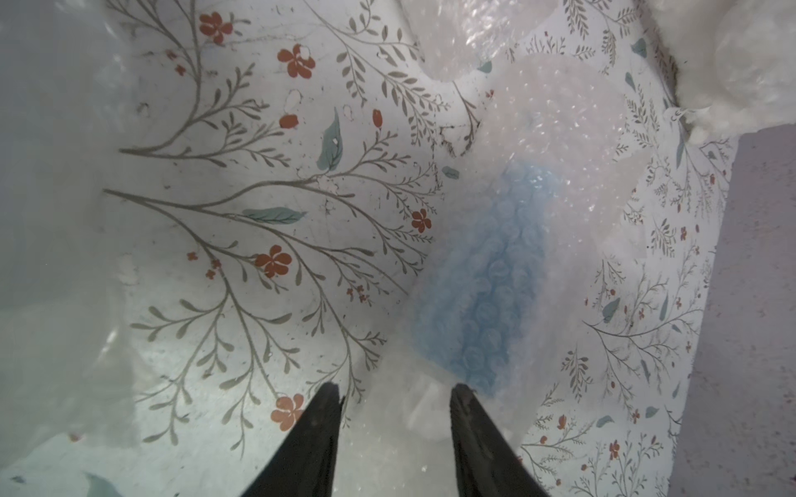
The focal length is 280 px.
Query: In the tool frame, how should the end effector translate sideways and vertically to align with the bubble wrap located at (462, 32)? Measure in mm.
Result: You'd move 39 millimetres to the right and 119 millimetres up.
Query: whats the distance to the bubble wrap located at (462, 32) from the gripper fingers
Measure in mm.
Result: Estimated at 187 millimetres.
